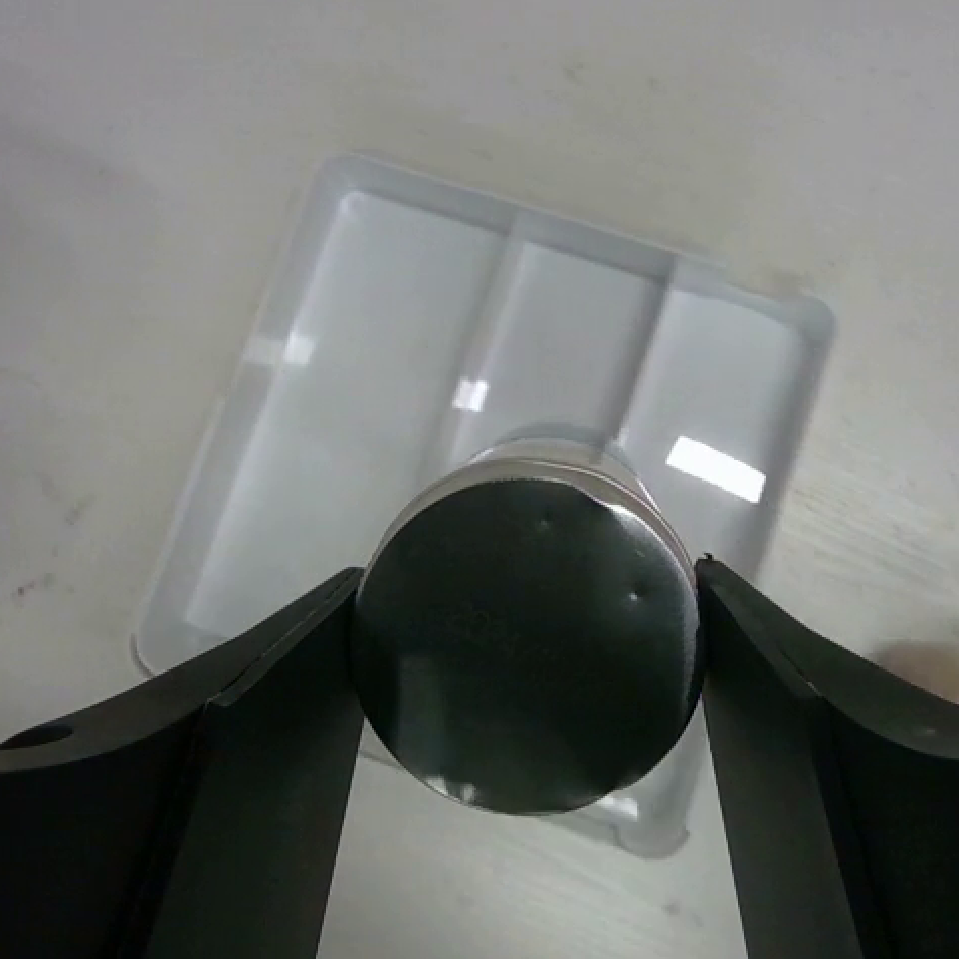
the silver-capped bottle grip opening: 0.056 m
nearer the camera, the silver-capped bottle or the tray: The silver-capped bottle
